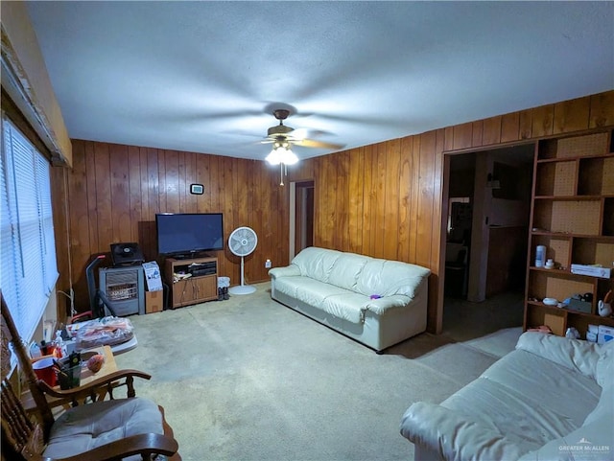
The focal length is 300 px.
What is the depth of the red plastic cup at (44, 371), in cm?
163.5
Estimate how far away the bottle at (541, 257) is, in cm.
268.2
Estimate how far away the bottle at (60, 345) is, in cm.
209.4
